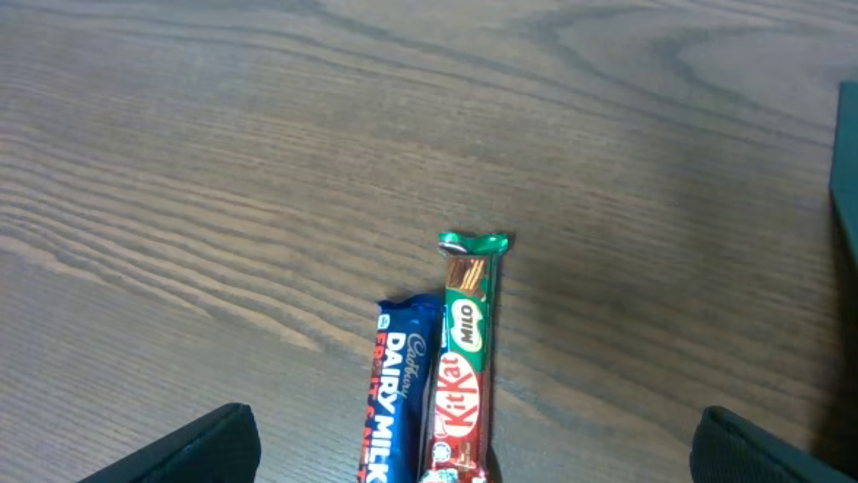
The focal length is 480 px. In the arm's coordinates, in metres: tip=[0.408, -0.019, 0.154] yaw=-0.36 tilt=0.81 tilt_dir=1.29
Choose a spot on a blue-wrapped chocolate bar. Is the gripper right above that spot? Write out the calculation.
Blue-wrapped chocolate bar: pixel (406, 326)
Going straight down, the gripper lands at: (494, 436)
Gap right in the image ≈ -0.045 m
Gap up in the image ≈ 0.055 m
Image right, in the arm's axes = (cos(yaw), sin(yaw)) = (cos(-0.36), sin(-0.36)) = (0.936, -0.352)
Image up, in the arm's axes = (-sin(yaw), cos(yaw)) = (0.352, 0.936)
Move = gap right * image right + gap up * image up = -0.045 * (0.936, -0.352) + 0.055 * (0.352, 0.936) = (-0.023, 0.067) m
New position = tip + move = (0.408, -0.019) + (-0.023, 0.067) = (0.385, 0.048) m
Distance to move = sqrt((-0.023)^2 + 0.067^2) = 0.071 m
Lined up (within 0.02 m)? 0.071 >= 0.02, so no
